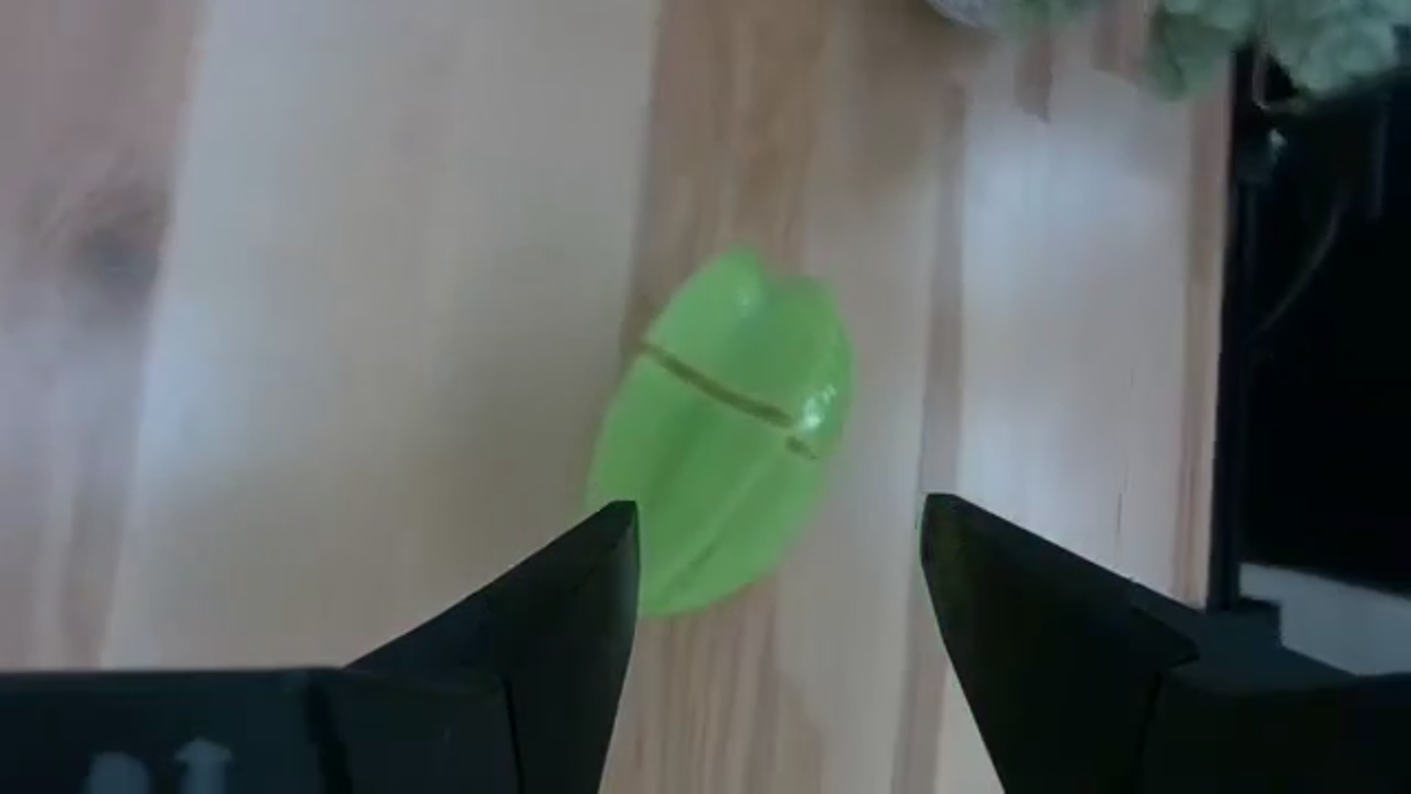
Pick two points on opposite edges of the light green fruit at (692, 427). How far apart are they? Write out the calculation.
Physical span ~ 4.7 cm
Edge pixels: (617, 390), (818, 491)
Span in the image = sqrt((818 - 617)**2 + (491 - 390)**2) = 225 px
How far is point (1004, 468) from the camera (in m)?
0.219
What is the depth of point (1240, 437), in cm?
26.4
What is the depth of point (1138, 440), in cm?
24.8
